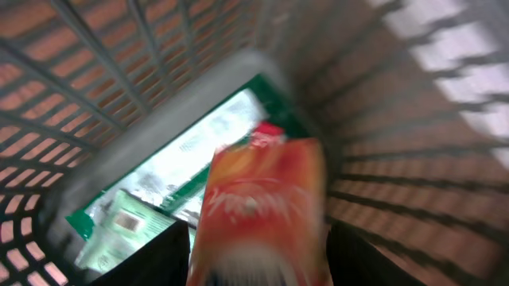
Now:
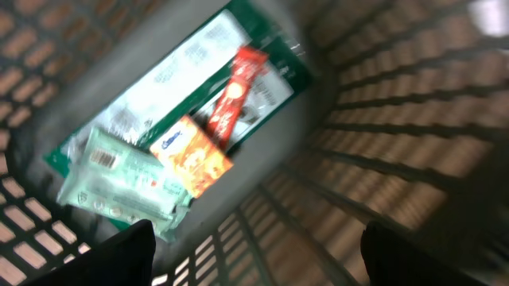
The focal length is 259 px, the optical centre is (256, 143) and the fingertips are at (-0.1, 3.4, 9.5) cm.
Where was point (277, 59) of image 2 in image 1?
[292, 132]
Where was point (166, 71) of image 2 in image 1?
[192, 139]
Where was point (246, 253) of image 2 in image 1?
out of view
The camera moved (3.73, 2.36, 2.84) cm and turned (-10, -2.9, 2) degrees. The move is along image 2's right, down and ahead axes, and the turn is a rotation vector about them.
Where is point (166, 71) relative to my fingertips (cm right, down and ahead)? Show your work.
Same point in image 1: (192, 139)
Lens distortion: small
Corrected for the turn = (192, 139) rotated by (10, 2.9, -2) degrees = (204, 96)
Shift in x = 204 - 166 = 38 px
Pixels from centre = 204 - 256 = -52 px
Depth = (focal length * move right - pixels from centre * move ahead) / shift = (259 * 3.73 - (-52) * 2.84) / 38 = (966.07 - (-147.68)) / 38 = 1113.75 / 38 = 29.3 cm
Right of the camera = (x - centre x) * depth / focal length = (166 - 256) * 29.3 / 259 = -10.2 cm
Down from the camera = (y - centre y) * depth / focal length = (71 - 143) * 29.3 / 259 = -8.1 cm
Offset = (right, down, depth) - fingertips = (-10.2, -8.1, 29.3) - (-0.1, 3.4, 9.5) = (-10.1, -11.5, 19.8) cm
Between the fingers? no
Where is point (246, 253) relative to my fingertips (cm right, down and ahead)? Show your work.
Same point in image 1: out of view, so can't triangulate
Estimated depth ~ 21.9 cm
Right of the camera = (x - centre x) * depth / focal length = (246 - 256) * 21.9 / 259 = -0.8 cm
Down from the camera = (y - centre y) * depth / focal length = (253 - 143) * 21.9 / 259 = 9.3 cm
Offset = (right, down, depth) - fingertips = (-0.8, 9.3, 21.9) - (-0.1, 3.4, 9.5) = (-0.7, 5.9, 12.4) cm
Between the fingers? no
